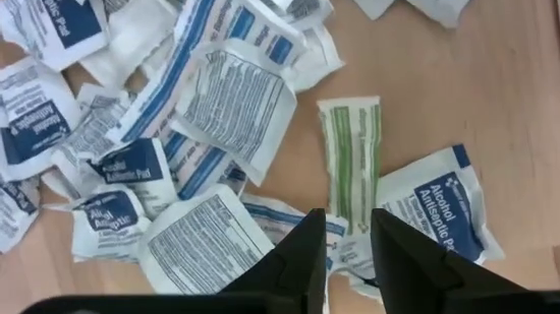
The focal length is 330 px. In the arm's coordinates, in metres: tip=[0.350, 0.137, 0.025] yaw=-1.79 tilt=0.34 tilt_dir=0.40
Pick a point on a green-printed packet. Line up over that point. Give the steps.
Green-printed packet: at (349, 150)
Going straight down, the gripper lands at: (365, 210)
Gap right in the image ≈ -0.006 m
Gap up in the image ≈ 0.024 m
Image right, in the arm's axes = (cos(yaw), sin(yaw)) = (cos(-1.79), sin(-1.79)) = (-0.217, -0.976)
Image up, in the arm's axes = (-sin(yaw), cos(yaw)) = (0.976, -0.217)
Move = gap right * image right + gap up * image up = -0.006 * (-0.217, -0.976) + 0.024 * (0.976, -0.217) = (0.025, 0.001) m
Goal = tip + move = (0.350, 0.137) + (0.025, 0.001) = (0.375, 0.138) m
Distance to move = sqrt(0.025^2 + 0.001^2) = 0.025 m
Lined up before moving (within 0.02 m)? 0.025 >= 0.02, so no
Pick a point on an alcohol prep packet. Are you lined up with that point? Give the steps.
Alcohol prep packet: at (440, 199)
Going straight down, the gripper lands at: (365, 210)
Gap right in the image ≈ 0.030 m
Gap up in the image ≈ 0.005 m
Image right, in the arm's axes = (cos(yaw), sin(yaw)) = (cos(-1.79), sin(-1.79)) = (-0.217, -0.976)
Image up, in the arm's axes = (-sin(yaw), cos(yaw)) = (0.976, -0.217)
Move = gap right * image right + gap up * image up = 0.030 * (-0.217, -0.976) + 0.005 * (0.976, -0.217) = (-0.002, -0.030) m
Goal = tip + move = (0.350, 0.137) + (-0.002, -0.030) = (0.348, 0.107) m
Distance to move = sqrt((-0.002)^2 + (-0.030)^2) = 0.030 m
Lined up (within 0.02 m)? 0.030 >= 0.02, so no
